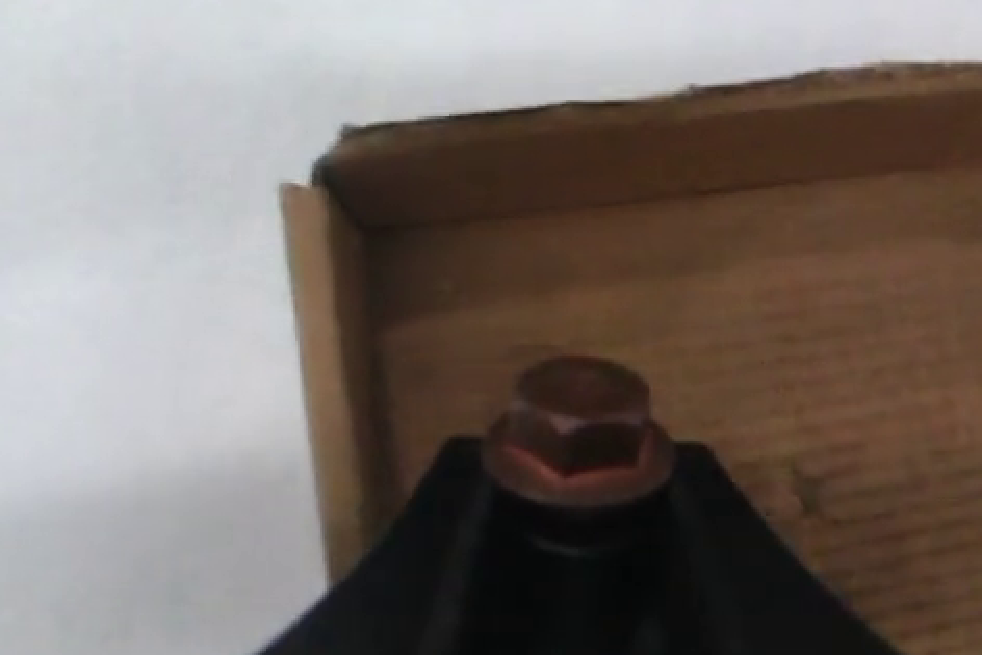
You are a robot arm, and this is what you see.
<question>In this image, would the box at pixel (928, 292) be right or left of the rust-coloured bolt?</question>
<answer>right</answer>
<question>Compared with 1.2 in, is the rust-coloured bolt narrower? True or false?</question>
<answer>True</answer>
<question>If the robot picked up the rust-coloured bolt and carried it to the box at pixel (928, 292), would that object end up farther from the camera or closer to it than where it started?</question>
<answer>farther</answer>
